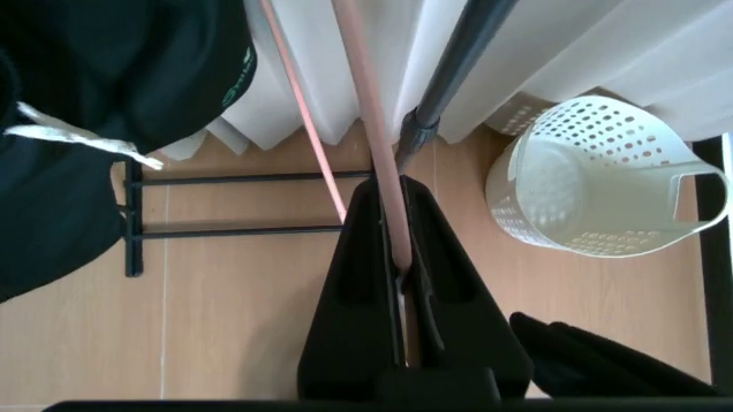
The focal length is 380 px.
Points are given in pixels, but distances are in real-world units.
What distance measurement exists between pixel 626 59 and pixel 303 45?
565 mm

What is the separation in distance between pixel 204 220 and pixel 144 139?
2.673 ft

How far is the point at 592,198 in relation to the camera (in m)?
1.163

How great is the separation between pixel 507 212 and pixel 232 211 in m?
0.812

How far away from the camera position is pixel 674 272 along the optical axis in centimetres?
122.2

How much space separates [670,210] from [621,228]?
11.9 centimetres

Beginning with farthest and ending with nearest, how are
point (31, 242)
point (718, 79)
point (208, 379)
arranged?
point (208, 379) → point (718, 79) → point (31, 242)

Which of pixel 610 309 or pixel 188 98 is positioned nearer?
pixel 188 98

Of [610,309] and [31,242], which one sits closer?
[31,242]

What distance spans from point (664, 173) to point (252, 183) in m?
1.130

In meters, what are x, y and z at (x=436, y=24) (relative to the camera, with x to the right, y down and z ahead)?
(0.098, -0.257, 0.536)

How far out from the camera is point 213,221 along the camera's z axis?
1.173 meters

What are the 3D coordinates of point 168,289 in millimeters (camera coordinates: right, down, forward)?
(-606, 256, 1145)

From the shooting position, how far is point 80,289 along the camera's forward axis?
3.716 ft

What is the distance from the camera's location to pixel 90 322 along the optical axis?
1117mm

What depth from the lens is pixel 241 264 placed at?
1164 millimetres

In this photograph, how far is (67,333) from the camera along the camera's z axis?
1.109 m

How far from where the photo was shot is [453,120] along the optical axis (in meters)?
1.038

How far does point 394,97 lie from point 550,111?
0.411 metres

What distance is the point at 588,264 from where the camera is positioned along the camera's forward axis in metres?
1.206

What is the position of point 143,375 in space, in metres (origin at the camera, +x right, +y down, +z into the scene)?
(-0.663, 0.506, 1.105)

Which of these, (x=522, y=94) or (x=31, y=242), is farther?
(x=522, y=94)

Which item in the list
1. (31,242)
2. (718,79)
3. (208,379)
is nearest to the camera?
(31,242)
